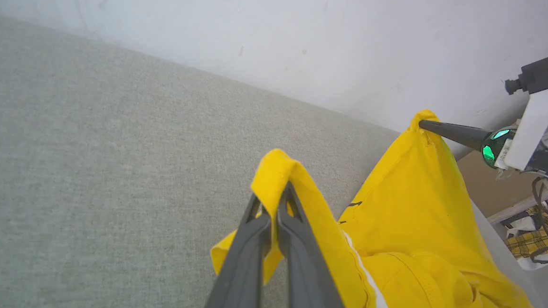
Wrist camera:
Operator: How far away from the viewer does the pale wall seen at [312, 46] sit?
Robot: 50.6 centimeters
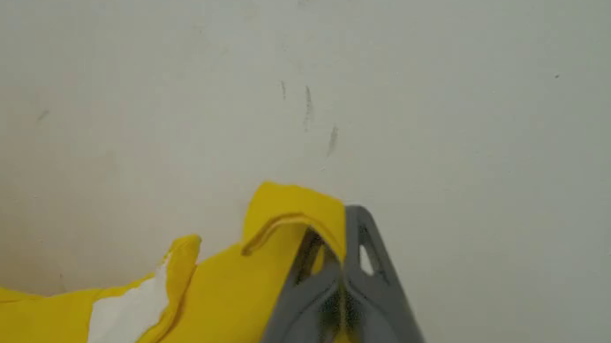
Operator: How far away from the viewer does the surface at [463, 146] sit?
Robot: 20.6 centimeters
